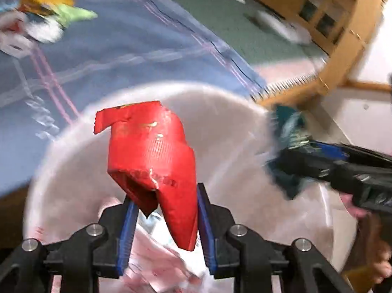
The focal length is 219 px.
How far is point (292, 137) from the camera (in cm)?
14.7
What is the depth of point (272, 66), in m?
0.54
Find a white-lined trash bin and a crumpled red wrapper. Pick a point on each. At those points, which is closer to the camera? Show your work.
White-lined trash bin: at (57, 163), depth ≈ 16.4 cm
Crumpled red wrapper: at (153, 152), depth ≈ 8.2 cm
Depths: 8.2 < 16.4
Closer to the camera: crumpled red wrapper
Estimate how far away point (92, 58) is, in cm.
32.7
